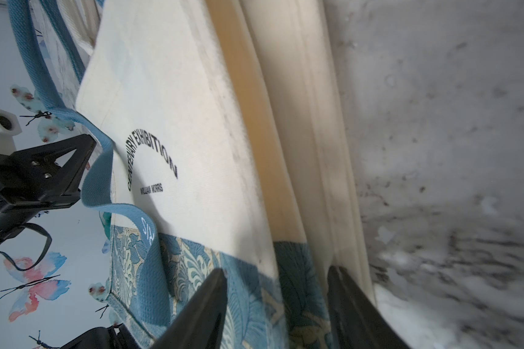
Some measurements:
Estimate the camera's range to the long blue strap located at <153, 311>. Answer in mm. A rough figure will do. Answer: 168 millimetres.
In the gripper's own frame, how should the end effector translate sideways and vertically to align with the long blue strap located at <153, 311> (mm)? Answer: 98 millimetres left and 87 millimetres down.
